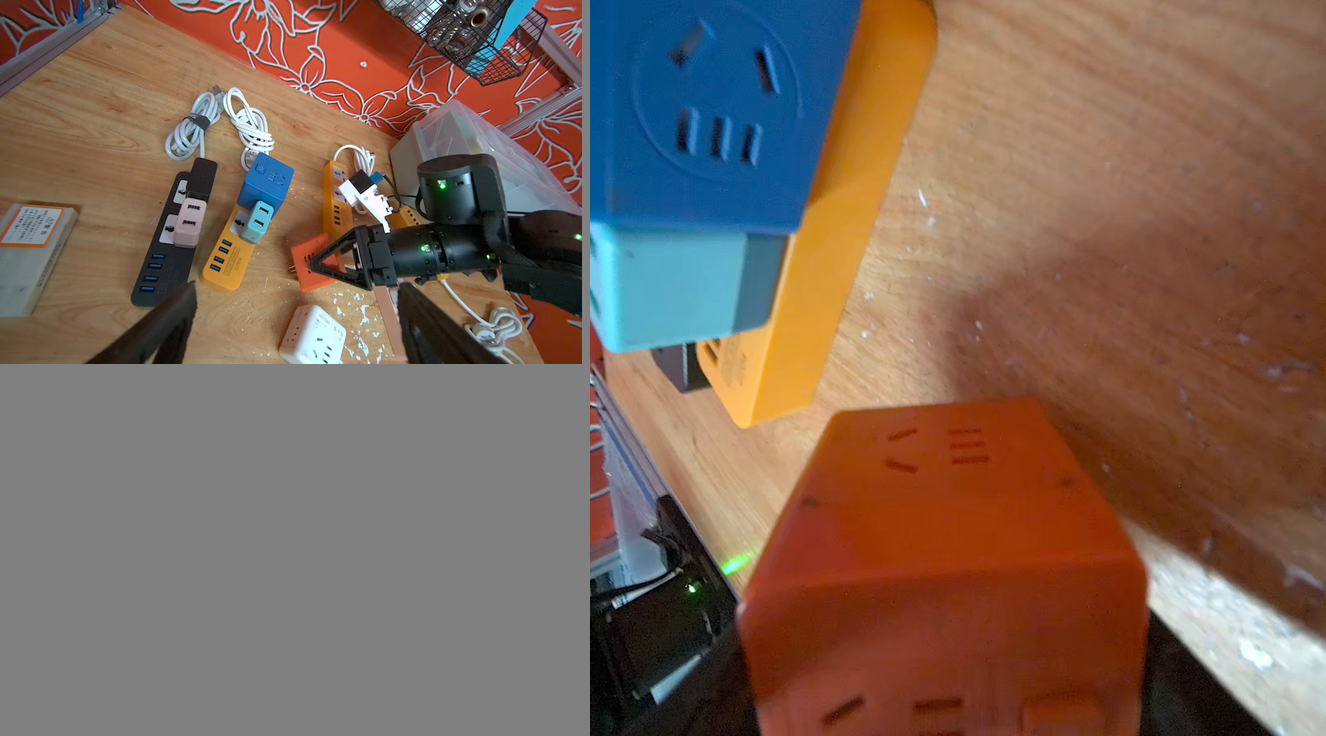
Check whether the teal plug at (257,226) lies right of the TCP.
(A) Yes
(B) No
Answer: B
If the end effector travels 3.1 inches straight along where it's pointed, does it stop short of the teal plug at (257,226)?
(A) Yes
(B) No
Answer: A
